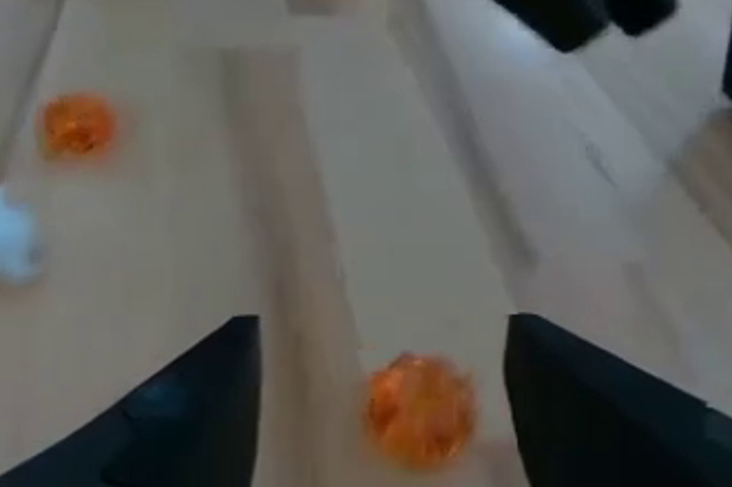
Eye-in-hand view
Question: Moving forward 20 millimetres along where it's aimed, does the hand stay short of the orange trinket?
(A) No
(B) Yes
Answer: B

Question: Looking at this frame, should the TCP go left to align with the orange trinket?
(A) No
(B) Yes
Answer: A

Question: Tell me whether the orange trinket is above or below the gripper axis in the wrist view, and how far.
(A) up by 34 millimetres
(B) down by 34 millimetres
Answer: B

